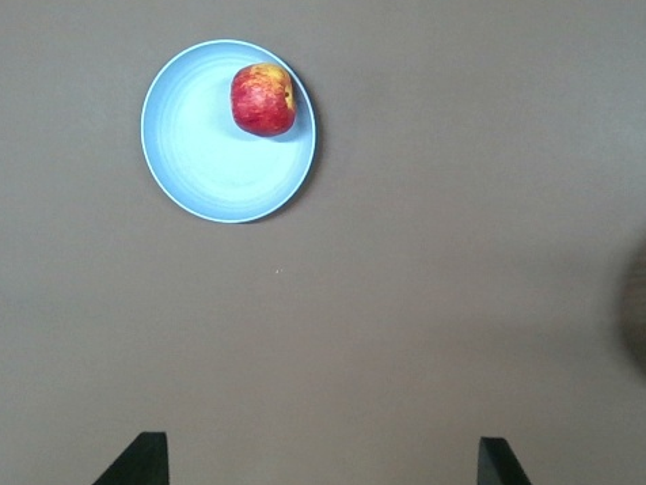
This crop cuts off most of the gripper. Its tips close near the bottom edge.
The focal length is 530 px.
Which way and how far, horizontally and vertically, to line the fingers up with the apple at pixel 261,93? No need to be exact.
88 mm to the left, 207 mm up
How far ahead of the fingertips is the apple at pixel 261,93, measured along the gripper's pointing direction? No need to be exact.
389 mm
